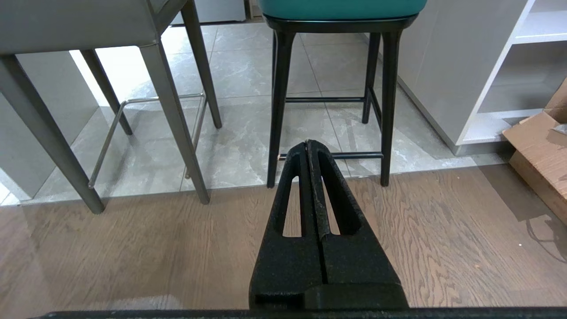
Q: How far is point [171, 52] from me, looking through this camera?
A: 1828 millimetres.
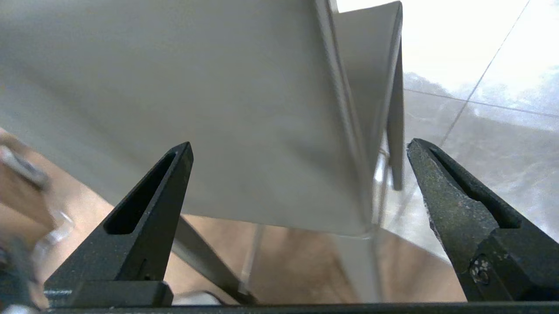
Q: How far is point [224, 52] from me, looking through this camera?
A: 135 millimetres.
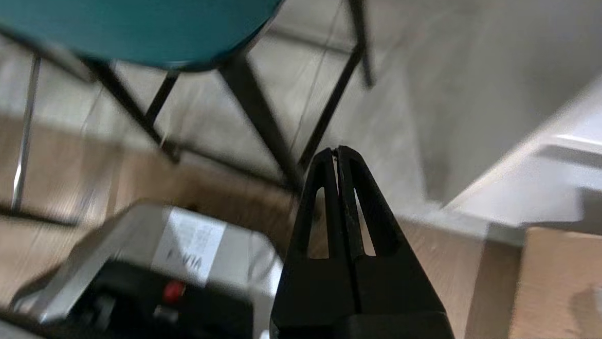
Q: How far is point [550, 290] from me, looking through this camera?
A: 494 millimetres.
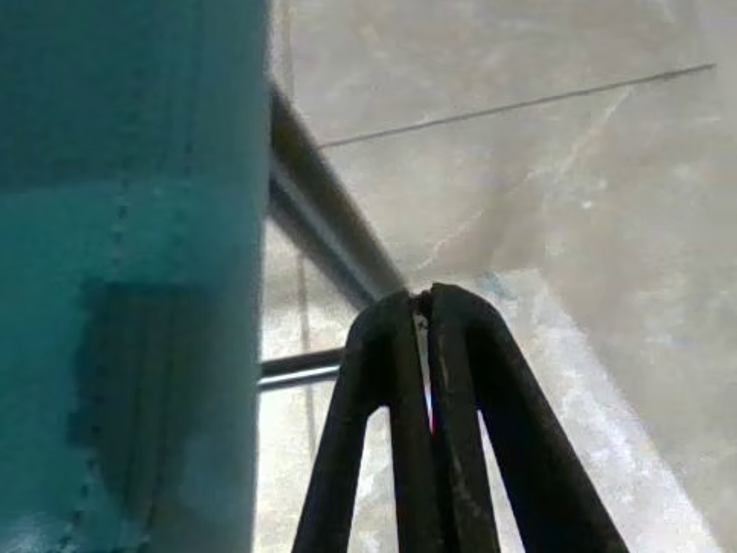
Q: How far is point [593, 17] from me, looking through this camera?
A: 929 millimetres.
